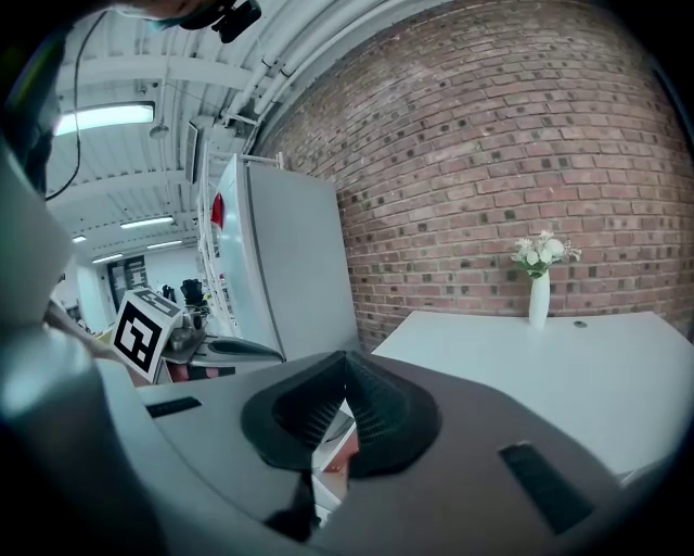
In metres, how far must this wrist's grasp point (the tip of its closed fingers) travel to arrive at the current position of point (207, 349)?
0.169

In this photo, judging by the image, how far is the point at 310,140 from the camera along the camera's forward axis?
1017mm

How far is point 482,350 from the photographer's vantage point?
1.299ft

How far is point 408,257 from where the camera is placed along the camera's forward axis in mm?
766

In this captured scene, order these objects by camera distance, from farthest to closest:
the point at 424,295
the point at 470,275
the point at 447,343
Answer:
the point at 424,295 > the point at 470,275 > the point at 447,343

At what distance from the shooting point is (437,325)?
0.611 m

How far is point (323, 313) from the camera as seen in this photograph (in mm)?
792

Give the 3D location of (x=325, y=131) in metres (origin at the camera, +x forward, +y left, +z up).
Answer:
(0.910, 0.150, 0.964)

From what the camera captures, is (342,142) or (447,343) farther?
(342,142)

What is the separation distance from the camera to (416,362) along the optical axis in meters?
0.433

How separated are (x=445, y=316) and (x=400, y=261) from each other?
1.102 ft

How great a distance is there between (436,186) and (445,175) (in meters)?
0.060

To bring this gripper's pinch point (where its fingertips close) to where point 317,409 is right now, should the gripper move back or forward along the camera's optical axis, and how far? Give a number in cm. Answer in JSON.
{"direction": "back", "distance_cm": 3.8}

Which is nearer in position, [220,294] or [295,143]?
[220,294]

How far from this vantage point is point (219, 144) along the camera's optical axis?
130.9 cm

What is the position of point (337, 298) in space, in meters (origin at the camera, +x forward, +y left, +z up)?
(0.876, 0.055, -0.131)

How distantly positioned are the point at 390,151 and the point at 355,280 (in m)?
0.742

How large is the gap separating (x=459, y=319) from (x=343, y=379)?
2.344 ft

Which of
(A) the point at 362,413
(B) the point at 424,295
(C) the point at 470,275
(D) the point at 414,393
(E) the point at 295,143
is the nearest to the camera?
(D) the point at 414,393

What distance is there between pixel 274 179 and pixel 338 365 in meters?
0.739

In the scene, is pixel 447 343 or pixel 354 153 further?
pixel 354 153

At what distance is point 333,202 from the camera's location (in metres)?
0.873

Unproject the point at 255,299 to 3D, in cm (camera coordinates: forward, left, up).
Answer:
(53.7, 32.9, -9.0)

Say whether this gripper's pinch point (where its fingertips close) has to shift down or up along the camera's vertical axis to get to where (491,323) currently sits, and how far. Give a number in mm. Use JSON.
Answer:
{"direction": "down", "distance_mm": 141}

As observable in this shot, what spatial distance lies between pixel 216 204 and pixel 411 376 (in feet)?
2.955

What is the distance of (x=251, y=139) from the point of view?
1371 mm

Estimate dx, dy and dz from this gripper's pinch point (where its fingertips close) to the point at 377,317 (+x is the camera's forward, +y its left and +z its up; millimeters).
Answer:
(853, -187, -210)
